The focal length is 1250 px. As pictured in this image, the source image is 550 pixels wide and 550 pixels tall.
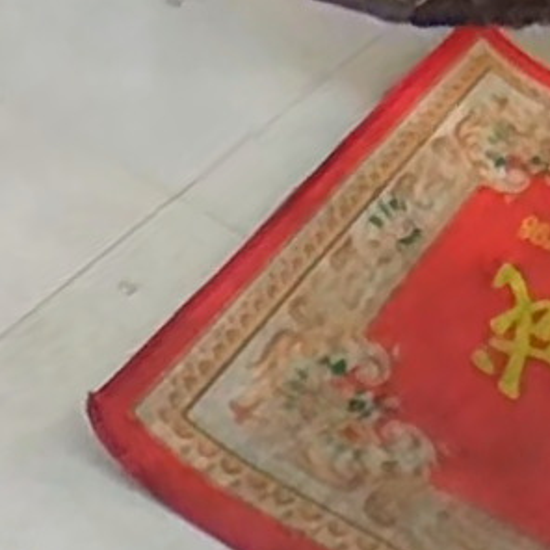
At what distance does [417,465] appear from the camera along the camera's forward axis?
31.42 inches

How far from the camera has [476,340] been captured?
89.5cm

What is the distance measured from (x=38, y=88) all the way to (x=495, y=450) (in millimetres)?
493

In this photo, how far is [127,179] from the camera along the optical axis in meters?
0.97

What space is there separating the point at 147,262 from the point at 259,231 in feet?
0.28

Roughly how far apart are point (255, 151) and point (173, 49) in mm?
198

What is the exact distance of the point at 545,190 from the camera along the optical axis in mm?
1030

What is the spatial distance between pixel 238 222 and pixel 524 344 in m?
0.23

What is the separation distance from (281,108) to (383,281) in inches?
7.60

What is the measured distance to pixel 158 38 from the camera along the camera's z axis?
1.16 metres

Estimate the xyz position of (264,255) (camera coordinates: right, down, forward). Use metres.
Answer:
(-0.008, -0.014, 0.901)

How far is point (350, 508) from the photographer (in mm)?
768

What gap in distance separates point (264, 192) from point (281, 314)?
130 millimetres

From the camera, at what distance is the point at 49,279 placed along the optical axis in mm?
884

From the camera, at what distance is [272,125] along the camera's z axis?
1019 mm

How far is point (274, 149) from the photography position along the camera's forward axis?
1.00m

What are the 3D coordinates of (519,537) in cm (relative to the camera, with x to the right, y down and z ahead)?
(14.4, 15.5, 76.9)

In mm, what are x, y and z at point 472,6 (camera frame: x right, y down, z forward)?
(161, -218, 1012)
